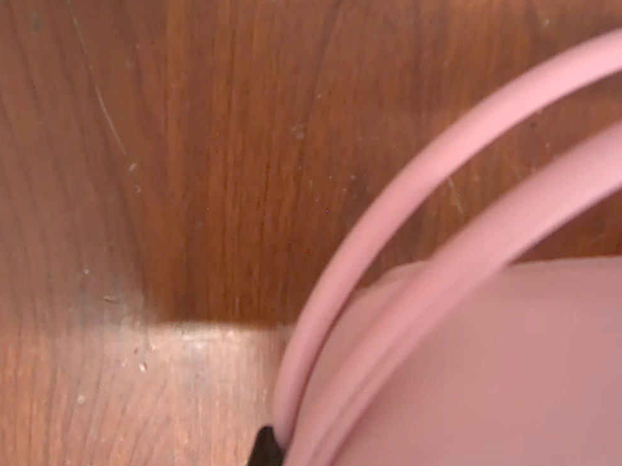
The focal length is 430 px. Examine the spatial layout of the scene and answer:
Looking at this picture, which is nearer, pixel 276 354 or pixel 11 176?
pixel 11 176

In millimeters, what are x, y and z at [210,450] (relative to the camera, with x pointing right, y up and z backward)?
(-31, -61, -133)

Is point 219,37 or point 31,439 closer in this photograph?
point 219,37

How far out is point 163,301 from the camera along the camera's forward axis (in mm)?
113

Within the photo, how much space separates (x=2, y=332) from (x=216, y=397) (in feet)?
0.192

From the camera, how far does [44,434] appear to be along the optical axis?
4.73 inches

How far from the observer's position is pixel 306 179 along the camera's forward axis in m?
0.108

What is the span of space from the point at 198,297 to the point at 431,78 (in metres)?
0.080

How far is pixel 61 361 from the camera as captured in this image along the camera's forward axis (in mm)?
113

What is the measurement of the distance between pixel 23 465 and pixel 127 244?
7.1 centimetres

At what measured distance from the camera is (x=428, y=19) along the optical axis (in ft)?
0.327

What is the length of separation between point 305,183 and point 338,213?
12mm

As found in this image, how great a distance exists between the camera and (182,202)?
0.342ft

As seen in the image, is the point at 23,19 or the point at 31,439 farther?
the point at 31,439

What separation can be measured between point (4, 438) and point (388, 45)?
0.142 metres

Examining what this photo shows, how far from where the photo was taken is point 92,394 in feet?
0.388

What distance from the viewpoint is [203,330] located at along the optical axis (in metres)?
0.118

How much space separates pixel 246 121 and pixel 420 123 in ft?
0.145

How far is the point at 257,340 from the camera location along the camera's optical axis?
0.122m

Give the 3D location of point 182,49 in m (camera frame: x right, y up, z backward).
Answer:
(-0.029, 0.039, -0.092)

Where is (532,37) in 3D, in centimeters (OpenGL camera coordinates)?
(5.5, 4.6, -10.6)
